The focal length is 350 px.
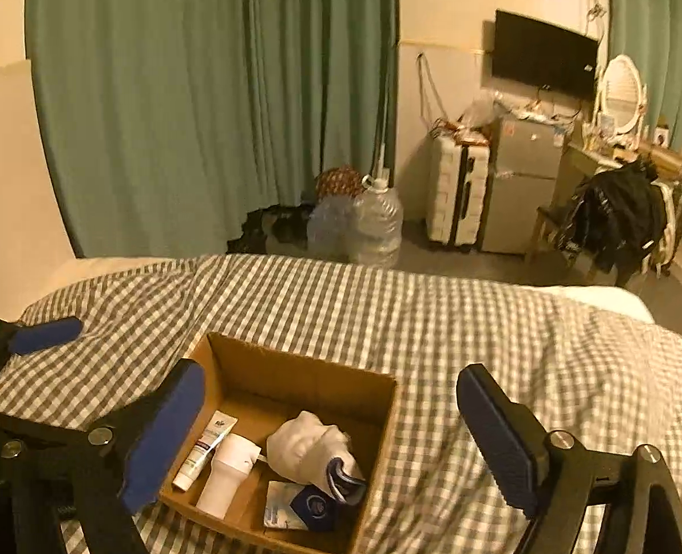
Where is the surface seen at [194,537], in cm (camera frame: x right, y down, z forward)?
(-15.6, 28.6, 28.2)

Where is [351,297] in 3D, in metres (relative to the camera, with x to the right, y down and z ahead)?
(0.017, 0.033, 0.562)

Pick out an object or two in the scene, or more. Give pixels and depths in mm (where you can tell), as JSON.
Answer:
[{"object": "blue-and-white tissue pack", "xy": [298, 507], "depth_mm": 304}, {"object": "open cardboard box", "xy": [379, 433]}, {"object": "white bottle", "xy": [227, 476], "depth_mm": 320}, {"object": "white rolled cloth", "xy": [304, 444], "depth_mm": 331}, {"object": "white tube", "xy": [207, 450], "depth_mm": 362}]

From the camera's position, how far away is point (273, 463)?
34.0 cm

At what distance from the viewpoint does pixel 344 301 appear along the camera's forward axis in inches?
21.95

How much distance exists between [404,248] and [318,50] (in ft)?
4.465

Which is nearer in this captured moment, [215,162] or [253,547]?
[253,547]

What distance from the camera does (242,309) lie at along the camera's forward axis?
21.20 inches

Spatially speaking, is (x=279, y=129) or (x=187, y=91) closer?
(x=187, y=91)

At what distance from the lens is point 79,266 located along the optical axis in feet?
2.480

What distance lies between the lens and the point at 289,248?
6.633 ft

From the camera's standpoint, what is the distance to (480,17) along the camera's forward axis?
1.574m

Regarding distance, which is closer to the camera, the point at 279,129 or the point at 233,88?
the point at 233,88

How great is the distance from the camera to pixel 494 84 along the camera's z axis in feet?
5.854

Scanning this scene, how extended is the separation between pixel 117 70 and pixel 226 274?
0.896 m

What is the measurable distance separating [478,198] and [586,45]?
135.6 cm

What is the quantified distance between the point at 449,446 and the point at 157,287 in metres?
0.468

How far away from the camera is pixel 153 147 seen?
1160mm
